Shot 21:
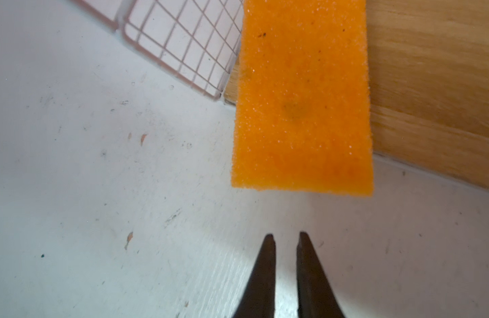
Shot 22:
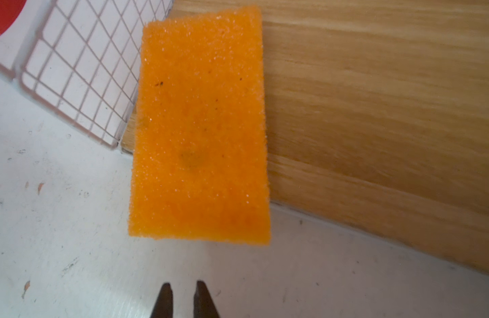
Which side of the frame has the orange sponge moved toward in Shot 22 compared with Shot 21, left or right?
left

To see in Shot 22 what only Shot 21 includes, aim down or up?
down

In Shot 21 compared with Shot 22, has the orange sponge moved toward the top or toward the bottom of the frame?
toward the top

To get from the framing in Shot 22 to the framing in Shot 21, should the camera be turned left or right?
left

